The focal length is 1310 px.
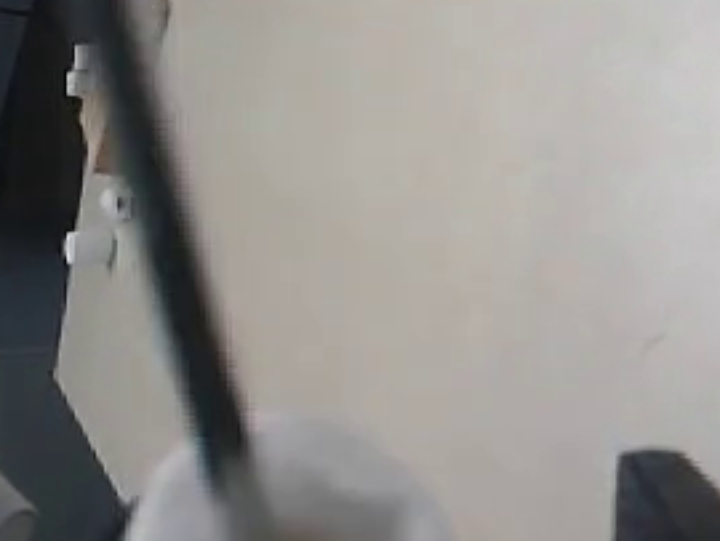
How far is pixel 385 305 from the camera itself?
44.4 centimetres

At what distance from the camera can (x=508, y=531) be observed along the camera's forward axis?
1.204 feet

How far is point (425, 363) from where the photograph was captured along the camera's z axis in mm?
416

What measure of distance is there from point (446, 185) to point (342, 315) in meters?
0.085

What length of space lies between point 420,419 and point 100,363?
0.399 metres

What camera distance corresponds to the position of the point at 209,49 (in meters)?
0.631

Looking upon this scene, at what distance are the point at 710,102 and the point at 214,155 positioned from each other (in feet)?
1.150

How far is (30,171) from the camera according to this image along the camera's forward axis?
1.881m

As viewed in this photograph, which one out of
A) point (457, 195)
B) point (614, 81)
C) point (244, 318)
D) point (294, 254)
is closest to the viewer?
point (614, 81)

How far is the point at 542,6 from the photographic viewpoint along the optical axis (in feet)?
1.193

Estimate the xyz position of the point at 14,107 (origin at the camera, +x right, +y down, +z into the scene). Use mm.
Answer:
(-475, -225, 1823)

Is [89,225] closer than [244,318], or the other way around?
[244,318]

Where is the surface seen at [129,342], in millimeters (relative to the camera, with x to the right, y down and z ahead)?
(-126, 39, 729)

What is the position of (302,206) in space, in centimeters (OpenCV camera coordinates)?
(-2.2, -2.5, 51.4)

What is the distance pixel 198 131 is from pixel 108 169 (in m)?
0.133

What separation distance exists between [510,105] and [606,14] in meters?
0.050

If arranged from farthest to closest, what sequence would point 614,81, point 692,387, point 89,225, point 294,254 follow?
point 89,225 > point 294,254 > point 614,81 > point 692,387

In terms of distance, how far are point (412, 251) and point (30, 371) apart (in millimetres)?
1267

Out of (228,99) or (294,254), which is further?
(228,99)

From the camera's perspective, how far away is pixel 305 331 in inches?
19.94

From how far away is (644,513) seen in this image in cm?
10.5

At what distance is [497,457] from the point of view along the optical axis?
37.3cm

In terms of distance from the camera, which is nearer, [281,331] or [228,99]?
[281,331]
